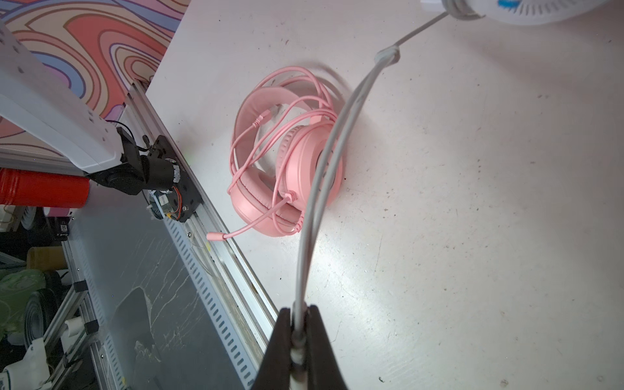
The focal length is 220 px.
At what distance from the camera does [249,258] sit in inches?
14.80

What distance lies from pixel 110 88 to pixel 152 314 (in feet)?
1.77

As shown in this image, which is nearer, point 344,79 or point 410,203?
point 410,203

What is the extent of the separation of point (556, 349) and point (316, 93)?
378 mm

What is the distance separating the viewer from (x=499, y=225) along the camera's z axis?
9.02 inches

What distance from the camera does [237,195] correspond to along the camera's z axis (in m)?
0.27

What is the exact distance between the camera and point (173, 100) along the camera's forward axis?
0.50 meters

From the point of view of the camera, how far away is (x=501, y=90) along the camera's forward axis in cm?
23.5

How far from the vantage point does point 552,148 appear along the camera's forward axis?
8.43 inches

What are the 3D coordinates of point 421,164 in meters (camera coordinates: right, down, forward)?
(0.148, -0.033, 0.265)

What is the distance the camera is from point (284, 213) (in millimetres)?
259

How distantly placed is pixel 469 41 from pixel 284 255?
349 millimetres

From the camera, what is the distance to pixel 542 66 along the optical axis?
0.22 metres

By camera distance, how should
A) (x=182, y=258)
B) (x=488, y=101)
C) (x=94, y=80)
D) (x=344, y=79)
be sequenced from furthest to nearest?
1. (x=94, y=80)
2. (x=182, y=258)
3. (x=344, y=79)
4. (x=488, y=101)

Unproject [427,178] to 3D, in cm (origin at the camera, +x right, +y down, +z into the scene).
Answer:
(15.3, -1.8, 26.2)

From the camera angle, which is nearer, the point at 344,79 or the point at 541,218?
the point at 541,218

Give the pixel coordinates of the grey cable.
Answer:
[300,276]

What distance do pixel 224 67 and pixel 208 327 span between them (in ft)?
1.53
